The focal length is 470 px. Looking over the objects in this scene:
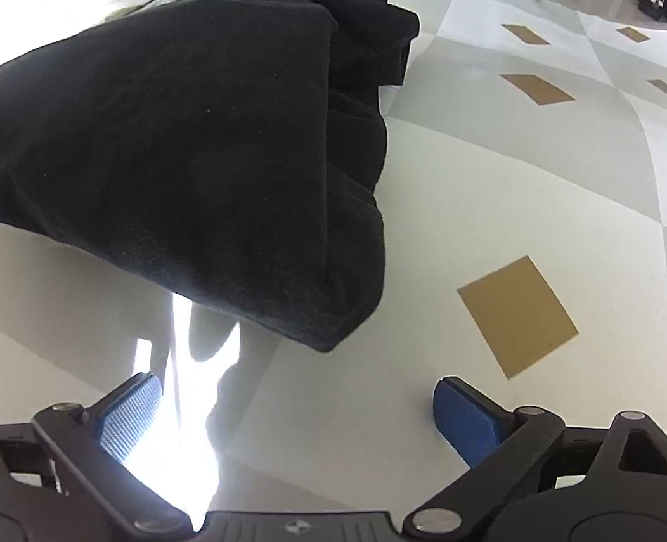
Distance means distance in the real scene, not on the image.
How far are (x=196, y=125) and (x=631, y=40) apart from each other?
634mm

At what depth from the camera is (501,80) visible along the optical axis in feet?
0.929

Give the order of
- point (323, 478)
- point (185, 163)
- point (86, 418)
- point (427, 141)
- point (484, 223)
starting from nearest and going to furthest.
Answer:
1. point (86, 418)
2. point (185, 163)
3. point (323, 478)
4. point (484, 223)
5. point (427, 141)

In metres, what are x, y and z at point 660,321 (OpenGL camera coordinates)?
(0.157, -0.024, -0.186)

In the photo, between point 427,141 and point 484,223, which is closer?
point 484,223

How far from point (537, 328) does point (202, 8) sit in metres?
0.177

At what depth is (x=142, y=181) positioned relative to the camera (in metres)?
0.109

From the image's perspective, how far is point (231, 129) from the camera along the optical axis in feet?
0.371

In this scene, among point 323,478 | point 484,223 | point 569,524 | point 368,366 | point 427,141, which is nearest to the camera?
point 569,524

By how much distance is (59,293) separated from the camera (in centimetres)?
17.0

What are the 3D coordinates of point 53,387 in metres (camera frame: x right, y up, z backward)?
(-0.102, -0.043, -0.148)

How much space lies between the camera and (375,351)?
16.9cm

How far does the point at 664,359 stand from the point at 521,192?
0.354ft

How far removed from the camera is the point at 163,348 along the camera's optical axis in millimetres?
162

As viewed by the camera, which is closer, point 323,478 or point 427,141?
point 323,478

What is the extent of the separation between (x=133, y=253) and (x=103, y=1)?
423mm

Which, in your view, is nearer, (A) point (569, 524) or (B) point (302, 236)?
(A) point (569, 524)

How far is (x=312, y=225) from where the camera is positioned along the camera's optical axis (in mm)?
105

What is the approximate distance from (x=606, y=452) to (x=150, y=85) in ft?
0.459

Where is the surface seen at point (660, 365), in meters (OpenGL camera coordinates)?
(0.148, -0.042, -0.173)

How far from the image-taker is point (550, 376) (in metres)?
0.168

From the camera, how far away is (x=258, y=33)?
14.1cm

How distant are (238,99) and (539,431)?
107 millimetres
